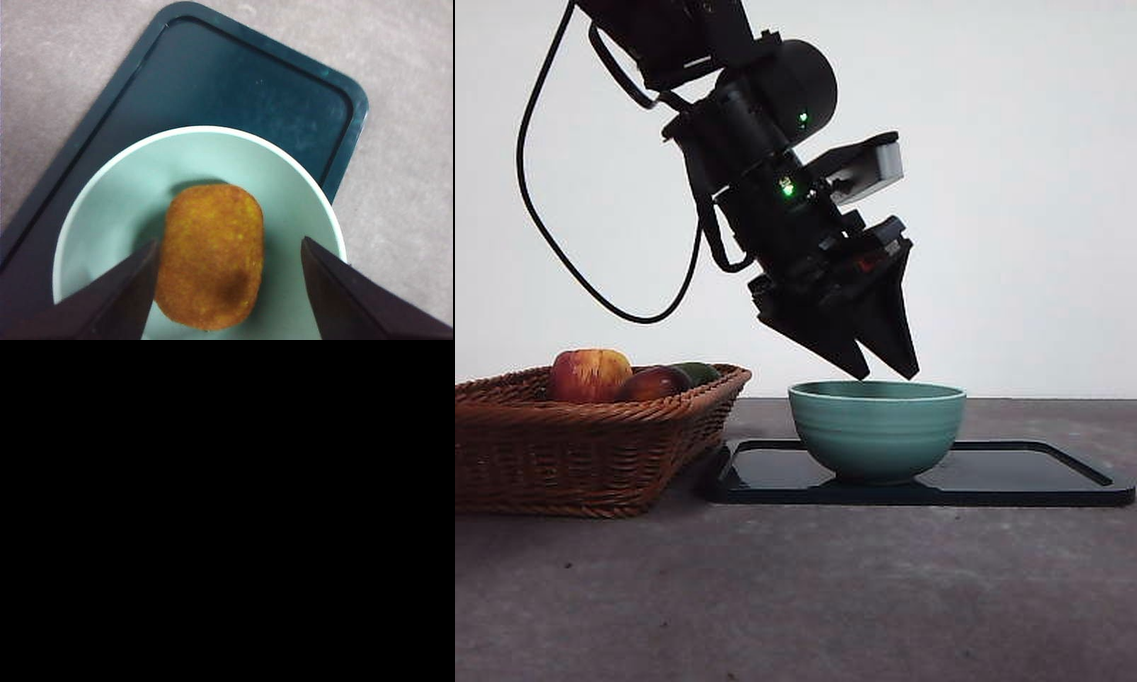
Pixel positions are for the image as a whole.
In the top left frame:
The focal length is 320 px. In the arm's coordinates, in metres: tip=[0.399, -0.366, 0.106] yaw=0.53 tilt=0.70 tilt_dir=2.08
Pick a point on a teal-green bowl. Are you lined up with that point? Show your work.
Teal-green bowl: pixel (107, 220)
Spot straight below the gripper: (232, 253)
Error right in the image ≈ -0.061 m
Error up in the image ≈ 0.017 m
Image right, in the arm's axes = (cos(yaw), sin(yaw)) = (cos(0.53), sin(0.53)) = (0.863, 0.506)
Image up, in the arm's axes = (-sin(yaw), cos(yaw)) = (-0.506, 0.863)
Move = error right × image right + error up × image up = -0.061 × (0.863, 0.506) + 0.017 × (-0.506, 0.863) = (-0.061, -0.016) m
Goal = tip + move = (0.399, -0.366) + (-0.061, -0.016) = (0.338, -0.382) m
Length of the move = √((-0.061)² + (-0.016)²) = 0.063 m
Lined up (within 0.02 m)? 0.063 ≥ 0.02, so no
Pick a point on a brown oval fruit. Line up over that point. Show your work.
Brown oval fruit: pixel (210, 264)
Spot straight below the gripper: (232, 253)
Error right in the image ≈ -0.010 m
Error up in the image ≈ -0.005 m
Image right, in the arm's axes = (cos(yaw), sin(yaw)) = (cos(0.53), sin(0.53)) = (0.863, 0.506)
Image up, in the arm's axes = (-sin(yaw), cos(yaw)) = (-0.506, 0.863)
Move = error right × image right + error up × image up = -0.010 × (0.863, 0.506) + (-0.005) × (-0.506, 0.863) = (-0.006, -0.009) m
Goal = tip + move = (0.399, -0.366) + (-0.006, -0.009) = (0.393, -0.375) m
Length of the move = √((-0.006)² + (-0.009)²) = 0.011 m
Lined up before the move (within 0.02 m)? 0.011 < 0.02, so yes
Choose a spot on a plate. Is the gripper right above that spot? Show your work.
Plate: pixel (283, 205)
Spot straight below the gripper: (232, 253)
Error right in the image ≈ 0.026 m
Error up in the image ≈ 0.025 m
Image right, in the arm's axes = (cos(yaw), sin(yaw)) = (cos(0.53), sin(0.53)) = (0.863, 0.506)
Image up, in the arm's axes = (-sin(yaw), cos(yaw)) = (-0.506, 0.863)
Move = error right × image right + error up × image up = 0.026 × (0.863, 0.506) + 0.025 × (-0.506, 0.863) = (0.010, 0.035) m
Goal = tip + move = (0.399, -0.366) + (0.010, 0.035) = (0.409, -0.331) m
Length of the move = √(0.010² + 0.035²) = 0.036 m
Lined up (within 0.02 m)? 0.036 ≥ 0.02, so no
